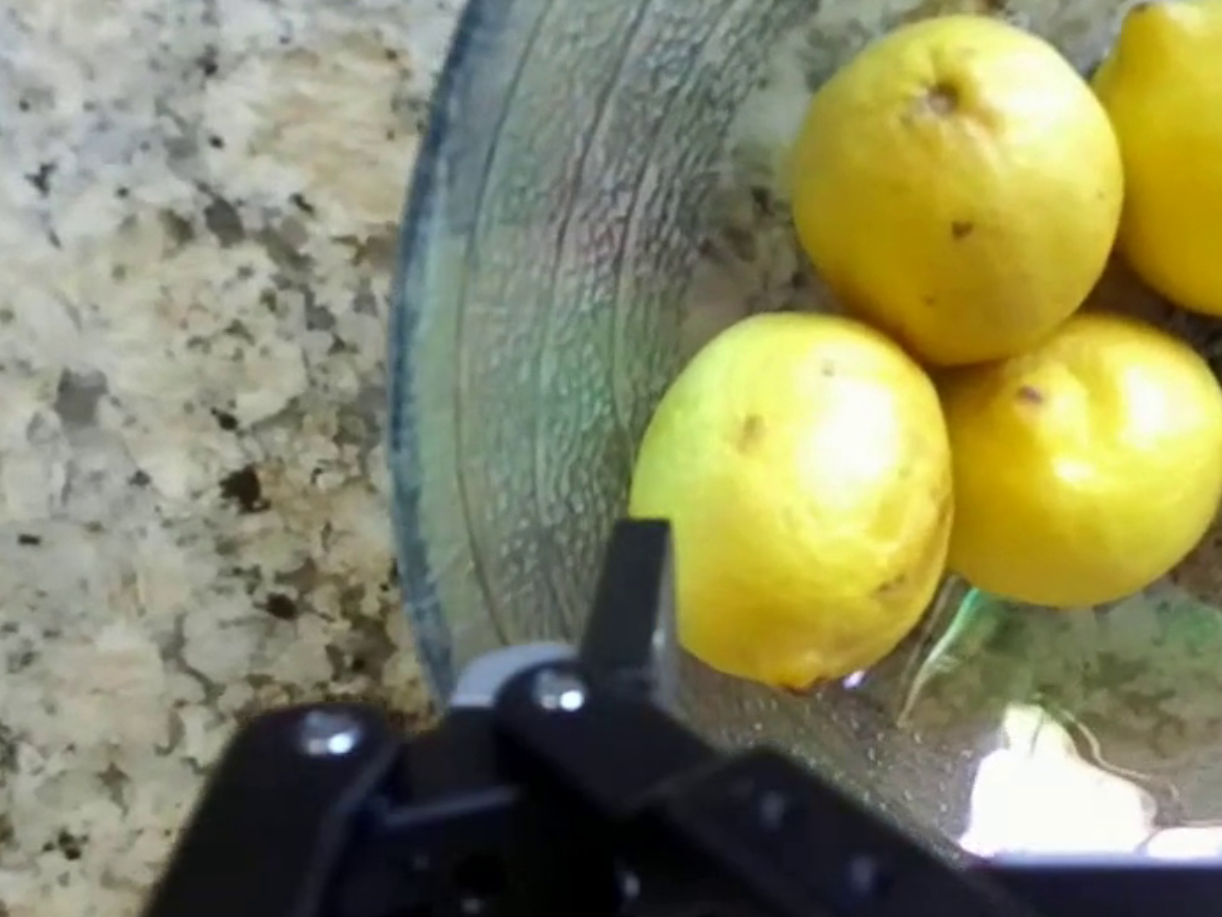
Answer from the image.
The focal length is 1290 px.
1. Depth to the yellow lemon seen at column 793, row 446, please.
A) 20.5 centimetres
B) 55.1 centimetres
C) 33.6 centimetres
A
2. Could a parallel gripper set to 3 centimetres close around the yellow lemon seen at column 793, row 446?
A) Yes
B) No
B
